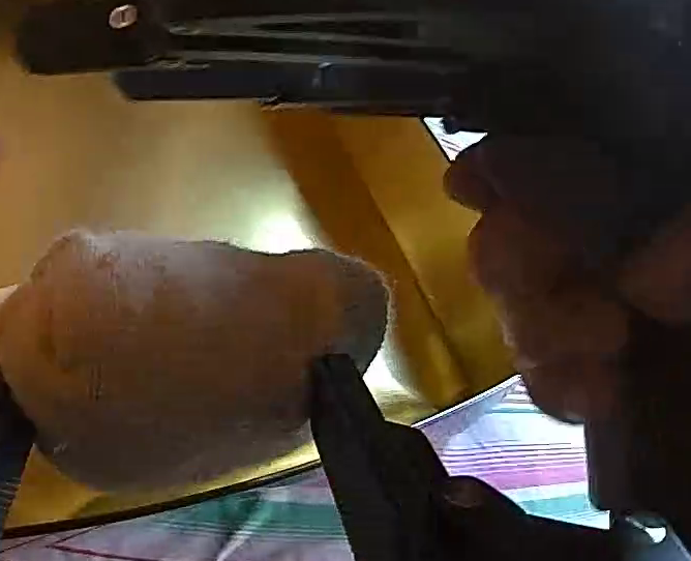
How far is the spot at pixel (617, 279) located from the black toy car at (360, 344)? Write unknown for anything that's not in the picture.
unknown
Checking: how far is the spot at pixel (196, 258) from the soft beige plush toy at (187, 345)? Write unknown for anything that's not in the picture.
Approx. 1.6 cm
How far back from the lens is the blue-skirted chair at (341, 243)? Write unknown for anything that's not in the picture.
unknown
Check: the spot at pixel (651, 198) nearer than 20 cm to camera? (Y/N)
Y
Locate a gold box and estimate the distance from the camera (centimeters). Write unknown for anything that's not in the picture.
(146, 179), 26.2 cm
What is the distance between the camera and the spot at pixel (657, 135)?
Approx. 9.1 cm
